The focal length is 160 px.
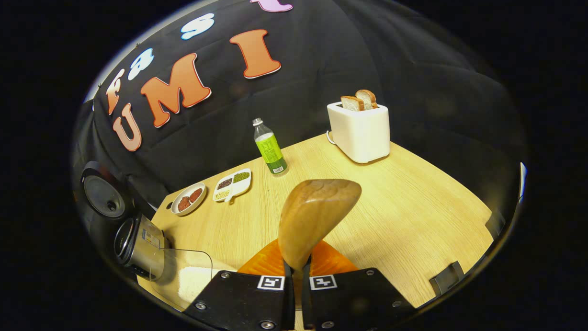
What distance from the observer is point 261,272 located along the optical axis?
75 mm

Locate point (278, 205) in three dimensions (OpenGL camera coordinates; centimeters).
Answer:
(-3.8, -11.2, -37.0)

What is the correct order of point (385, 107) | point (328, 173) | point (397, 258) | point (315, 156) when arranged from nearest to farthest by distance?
point (397, 258) → point (385, 107) → point (328, 173) → point (315, 156)

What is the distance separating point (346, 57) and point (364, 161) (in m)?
0.587

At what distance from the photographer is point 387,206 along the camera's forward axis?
0.250 m

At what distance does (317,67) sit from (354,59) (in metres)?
0.210

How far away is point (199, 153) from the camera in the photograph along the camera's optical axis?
0.651m

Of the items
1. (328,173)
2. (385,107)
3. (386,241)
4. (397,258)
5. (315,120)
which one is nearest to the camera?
(397,258)

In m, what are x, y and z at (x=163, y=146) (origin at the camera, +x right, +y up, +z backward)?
(-0.663, 0.113, -0.569)

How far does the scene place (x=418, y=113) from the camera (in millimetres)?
480

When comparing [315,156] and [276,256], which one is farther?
[315,156]

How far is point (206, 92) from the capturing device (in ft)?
1.686

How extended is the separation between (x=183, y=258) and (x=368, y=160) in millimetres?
609

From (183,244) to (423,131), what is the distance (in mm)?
1054

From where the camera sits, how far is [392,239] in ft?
0.614

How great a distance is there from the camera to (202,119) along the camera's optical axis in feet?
1.875

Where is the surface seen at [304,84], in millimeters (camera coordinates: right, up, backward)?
(44, 395, -578)

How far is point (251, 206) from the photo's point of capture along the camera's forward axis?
40.1 cm

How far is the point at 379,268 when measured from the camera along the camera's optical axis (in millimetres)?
153

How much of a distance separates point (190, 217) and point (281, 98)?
648 millimetres

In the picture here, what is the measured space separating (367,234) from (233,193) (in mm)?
403

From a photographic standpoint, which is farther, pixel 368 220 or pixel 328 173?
pixel 328 173

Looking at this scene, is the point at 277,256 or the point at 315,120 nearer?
the point at 277,256
